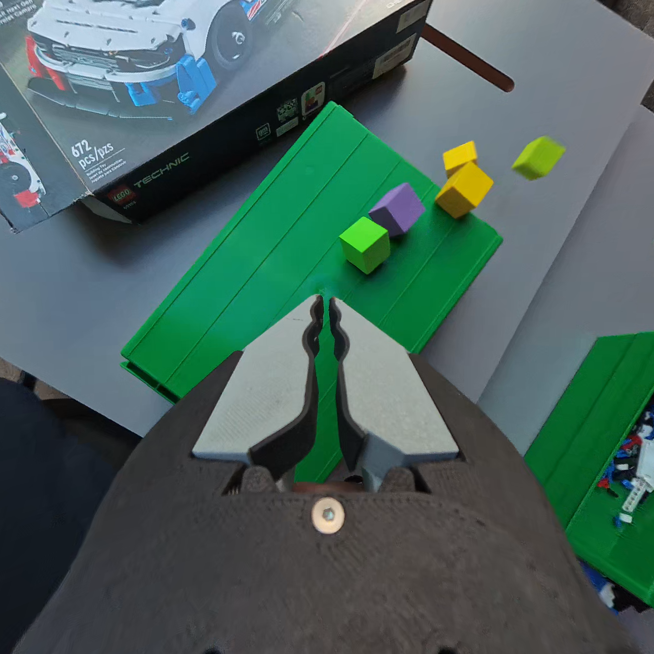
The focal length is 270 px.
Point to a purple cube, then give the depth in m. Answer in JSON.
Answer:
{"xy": [398, 208], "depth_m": 0.197}

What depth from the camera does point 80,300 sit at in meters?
0.304

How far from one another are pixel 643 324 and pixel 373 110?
50.0 centimetres

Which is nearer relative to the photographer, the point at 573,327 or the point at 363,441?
the point at 363,441

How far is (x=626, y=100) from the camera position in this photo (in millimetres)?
356

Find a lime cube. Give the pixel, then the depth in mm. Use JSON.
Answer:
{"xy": [538, 157], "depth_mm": 237}

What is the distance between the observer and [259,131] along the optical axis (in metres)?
0.291

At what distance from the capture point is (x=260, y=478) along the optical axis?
58mm

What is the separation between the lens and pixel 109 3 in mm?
248

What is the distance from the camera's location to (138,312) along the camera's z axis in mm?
307

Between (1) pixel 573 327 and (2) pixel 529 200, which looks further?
(1) pixel 573 327

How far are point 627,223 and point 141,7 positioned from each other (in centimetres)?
65.7

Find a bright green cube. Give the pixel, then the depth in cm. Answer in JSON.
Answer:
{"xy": [364, 244], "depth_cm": 19.4}

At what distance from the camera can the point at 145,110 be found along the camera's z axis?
0.810 feet

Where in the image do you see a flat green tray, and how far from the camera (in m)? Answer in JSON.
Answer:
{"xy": [247, 265], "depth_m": 0.215}

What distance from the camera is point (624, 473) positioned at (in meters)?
0.395

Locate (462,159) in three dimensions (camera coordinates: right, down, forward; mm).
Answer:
(108, -133, 218)

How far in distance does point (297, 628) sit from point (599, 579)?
24.19 inches

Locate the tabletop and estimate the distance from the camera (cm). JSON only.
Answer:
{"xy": [530, 53], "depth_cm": 35.0}

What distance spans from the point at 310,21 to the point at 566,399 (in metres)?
0.544

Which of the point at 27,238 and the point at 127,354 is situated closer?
the point at 127,354

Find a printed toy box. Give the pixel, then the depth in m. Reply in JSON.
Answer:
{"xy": [159, 88], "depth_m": 0.249}

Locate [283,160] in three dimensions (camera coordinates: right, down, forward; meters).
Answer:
(-0.035, -0.134, 0.221)
